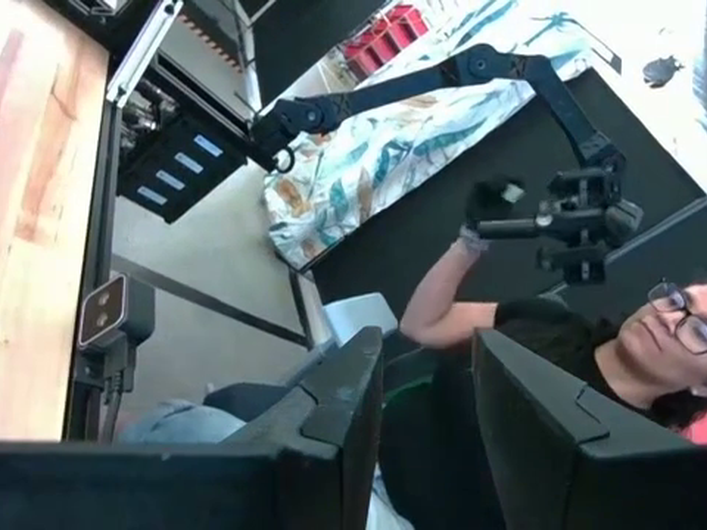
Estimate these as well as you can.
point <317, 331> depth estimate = 2.39 m
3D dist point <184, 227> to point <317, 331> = 0.79 m
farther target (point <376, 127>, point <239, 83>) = point <239, 83>
